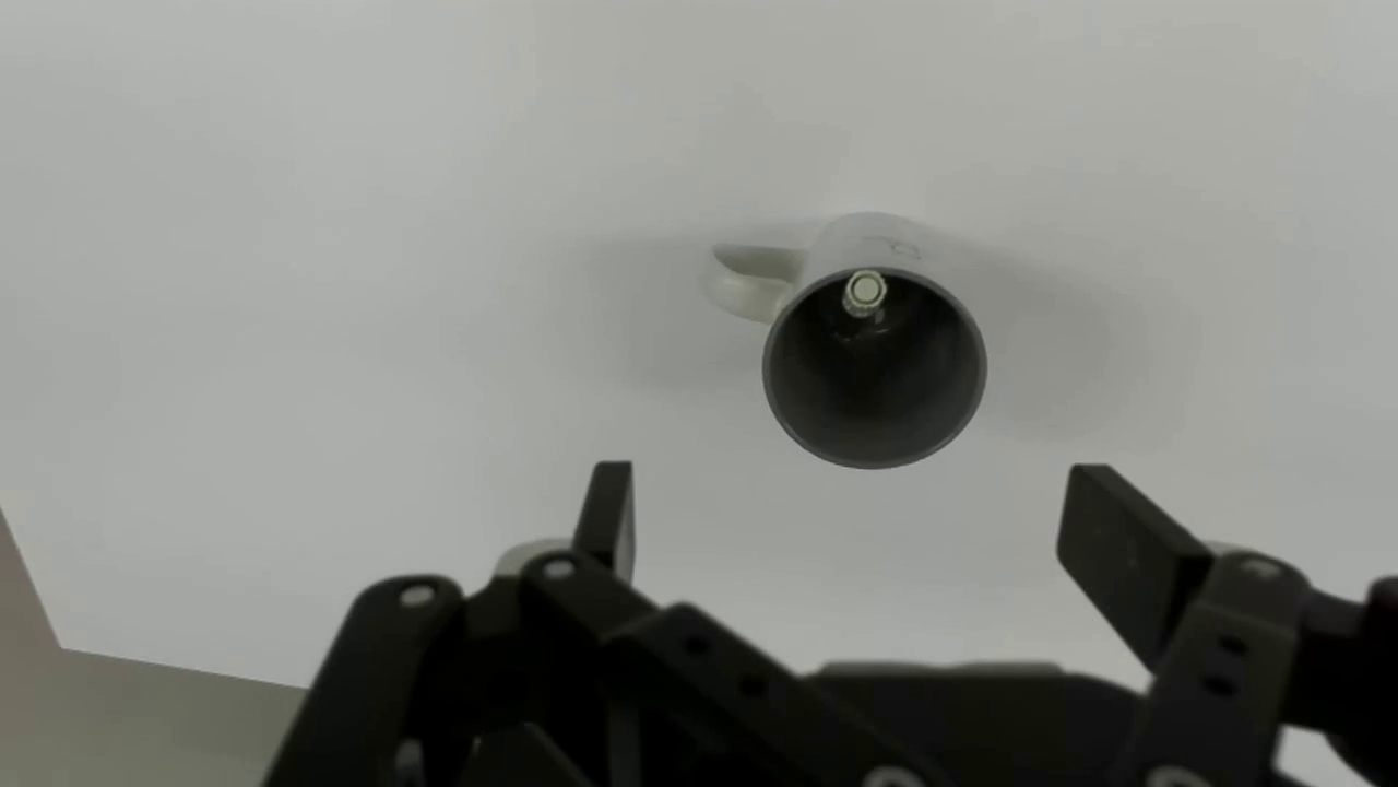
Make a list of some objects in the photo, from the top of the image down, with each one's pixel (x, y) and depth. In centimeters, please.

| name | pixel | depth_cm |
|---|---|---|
| silver metal bolt | [865, 291] | 28.2 |
| white mug | [869, 362] | 40.3 |

